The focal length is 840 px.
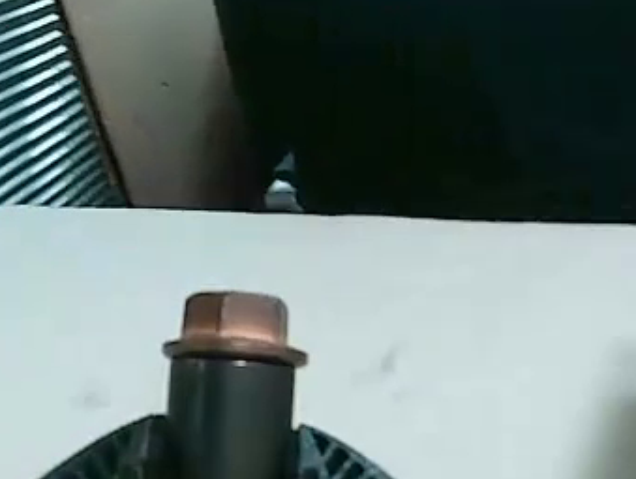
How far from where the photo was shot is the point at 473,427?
308 millimetres

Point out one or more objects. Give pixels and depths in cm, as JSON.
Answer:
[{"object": "copper bolt", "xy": [237, 324], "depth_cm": 12.6}]

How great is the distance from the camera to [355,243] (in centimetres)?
45.8

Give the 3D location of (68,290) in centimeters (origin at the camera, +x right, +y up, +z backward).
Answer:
(-13.1, -2.6, -43.5)

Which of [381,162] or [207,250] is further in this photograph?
[381,162]

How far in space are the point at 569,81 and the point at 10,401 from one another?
0.537 m

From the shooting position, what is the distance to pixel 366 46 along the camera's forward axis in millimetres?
736

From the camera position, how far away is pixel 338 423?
1.036 feet

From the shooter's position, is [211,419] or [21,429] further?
[21,429]

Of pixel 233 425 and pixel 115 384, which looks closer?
pixel 233 425

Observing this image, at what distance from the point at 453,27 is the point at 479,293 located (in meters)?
0.377

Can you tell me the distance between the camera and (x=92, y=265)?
46.1 centimetres

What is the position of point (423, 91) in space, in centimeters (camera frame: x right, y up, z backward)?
(8.9, 12.6, -74.6)

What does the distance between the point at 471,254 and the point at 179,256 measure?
157 mm

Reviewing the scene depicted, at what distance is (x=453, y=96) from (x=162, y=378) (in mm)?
467

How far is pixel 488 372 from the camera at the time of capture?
1.115 ft

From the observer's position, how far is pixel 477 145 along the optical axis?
2.488 feet

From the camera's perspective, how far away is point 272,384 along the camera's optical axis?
0.410 feet
